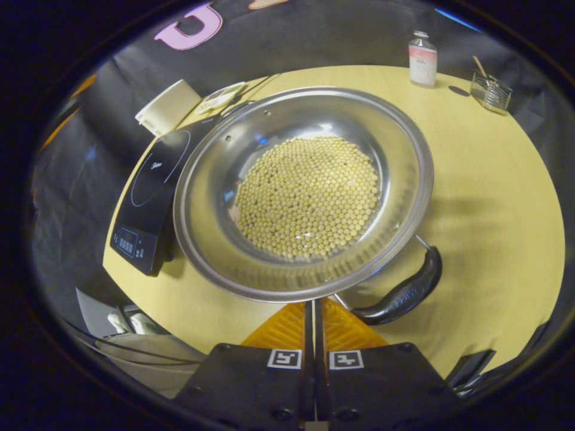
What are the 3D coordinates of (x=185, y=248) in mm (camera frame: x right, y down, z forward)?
(-116, 40, 191)

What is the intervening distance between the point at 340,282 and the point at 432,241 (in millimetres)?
126

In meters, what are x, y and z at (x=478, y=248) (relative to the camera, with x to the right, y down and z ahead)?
(0.213, 0.042, 0.133)

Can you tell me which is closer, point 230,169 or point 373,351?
point 373,351

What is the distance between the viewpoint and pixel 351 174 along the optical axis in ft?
0.72

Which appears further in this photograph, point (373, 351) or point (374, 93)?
point (374, 93)

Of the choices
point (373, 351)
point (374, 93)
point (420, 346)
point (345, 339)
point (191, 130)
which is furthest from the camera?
point (191, 130)

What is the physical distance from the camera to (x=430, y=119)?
22.3 centimetres

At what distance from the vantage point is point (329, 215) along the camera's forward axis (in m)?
0.21

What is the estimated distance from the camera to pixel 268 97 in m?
0.23

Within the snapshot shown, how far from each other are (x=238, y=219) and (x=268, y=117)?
17.4cm

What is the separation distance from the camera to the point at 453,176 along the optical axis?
17.6 centimetres

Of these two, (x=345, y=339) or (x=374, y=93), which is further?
(x=374, y=93)

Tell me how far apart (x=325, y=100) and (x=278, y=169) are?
12.8 centimetres

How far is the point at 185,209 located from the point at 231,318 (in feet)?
0.56

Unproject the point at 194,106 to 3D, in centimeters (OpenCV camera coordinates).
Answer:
(-38.0, -47.2, 56.5)

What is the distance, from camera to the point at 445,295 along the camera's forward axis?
0.13 metres

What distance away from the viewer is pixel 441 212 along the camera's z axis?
6.64 inches

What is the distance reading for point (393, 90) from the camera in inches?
11.16

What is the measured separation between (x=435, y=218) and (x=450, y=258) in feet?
0.18

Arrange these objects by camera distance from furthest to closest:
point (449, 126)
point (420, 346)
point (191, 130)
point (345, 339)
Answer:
point (191, 130) > point (449, 126) > point (420, 346) > point (345, 339)

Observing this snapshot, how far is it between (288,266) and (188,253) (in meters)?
0.11

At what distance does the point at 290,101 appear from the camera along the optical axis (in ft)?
0.75
